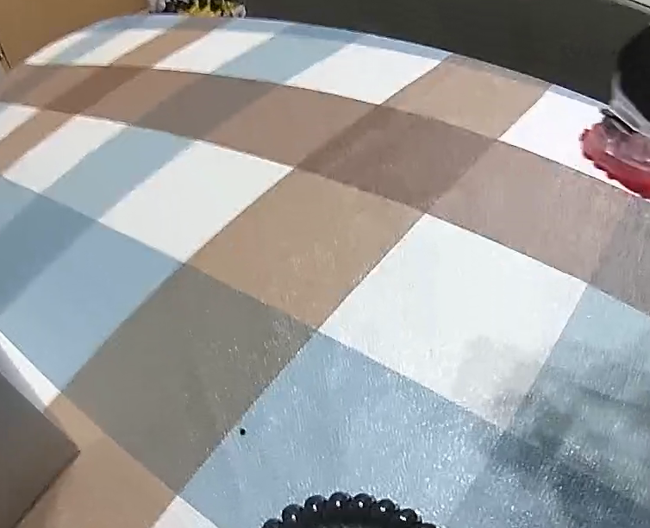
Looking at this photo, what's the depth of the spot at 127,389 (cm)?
Somewhere near 15.3 cm.
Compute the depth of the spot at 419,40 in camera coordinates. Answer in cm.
Roughly 35.2 cm.
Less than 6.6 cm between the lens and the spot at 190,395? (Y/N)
N
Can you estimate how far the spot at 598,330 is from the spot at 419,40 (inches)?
~10.8 in
